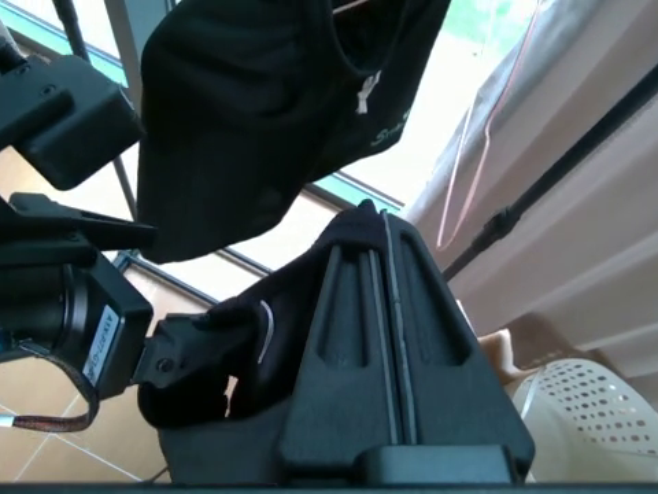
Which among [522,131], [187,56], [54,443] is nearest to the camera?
[187,56]

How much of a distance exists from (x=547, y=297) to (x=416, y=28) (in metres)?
0.776

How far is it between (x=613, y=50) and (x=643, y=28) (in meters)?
0.044

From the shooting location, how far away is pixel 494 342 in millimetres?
1407

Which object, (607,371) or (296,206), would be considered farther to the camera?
(296,206)

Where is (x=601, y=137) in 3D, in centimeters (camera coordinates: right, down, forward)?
(27.7, -11.1, 43.7)

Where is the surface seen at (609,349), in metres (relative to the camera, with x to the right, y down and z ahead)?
(0.721, 0.262, 1.105)

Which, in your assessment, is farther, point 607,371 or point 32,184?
point 32,184

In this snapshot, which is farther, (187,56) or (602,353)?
(602,353)

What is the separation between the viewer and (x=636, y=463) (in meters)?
1.111

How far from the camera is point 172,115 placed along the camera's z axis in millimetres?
438

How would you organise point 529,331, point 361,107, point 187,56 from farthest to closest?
point 529,331 > point 361,107 > point 187,56

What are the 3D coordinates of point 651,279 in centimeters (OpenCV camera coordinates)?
(70.2, 7.0, 93.1)

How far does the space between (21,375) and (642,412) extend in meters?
1.604

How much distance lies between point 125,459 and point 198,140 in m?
0.989

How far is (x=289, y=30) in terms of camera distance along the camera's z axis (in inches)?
15.68

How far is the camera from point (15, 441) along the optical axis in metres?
1.093

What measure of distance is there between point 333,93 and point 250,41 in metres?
0.128

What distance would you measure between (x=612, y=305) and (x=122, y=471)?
1262mm

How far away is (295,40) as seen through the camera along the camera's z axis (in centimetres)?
40.5

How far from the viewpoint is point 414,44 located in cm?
61.5

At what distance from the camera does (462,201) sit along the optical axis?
38.37 inches

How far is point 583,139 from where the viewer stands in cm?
45.4
